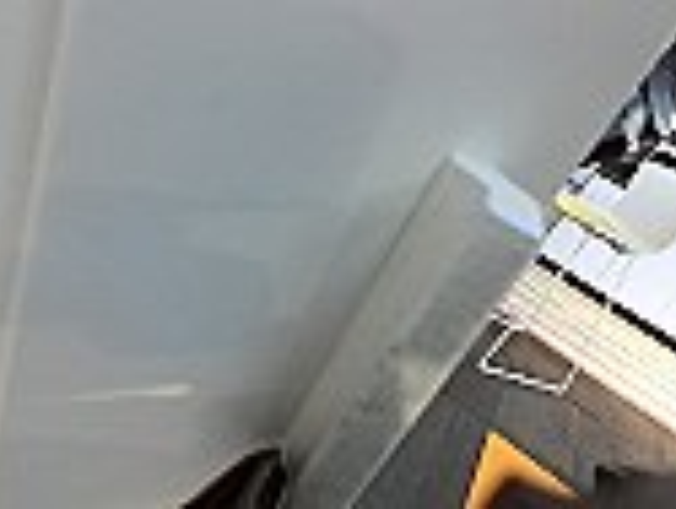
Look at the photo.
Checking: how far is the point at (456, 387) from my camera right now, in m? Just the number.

1.978

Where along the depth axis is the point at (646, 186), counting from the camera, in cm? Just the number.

206.4

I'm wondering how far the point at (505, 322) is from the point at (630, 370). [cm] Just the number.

98.5

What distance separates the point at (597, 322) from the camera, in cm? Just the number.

337.0

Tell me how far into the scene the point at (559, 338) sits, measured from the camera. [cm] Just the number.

285.0

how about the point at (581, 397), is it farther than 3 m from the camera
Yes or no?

no

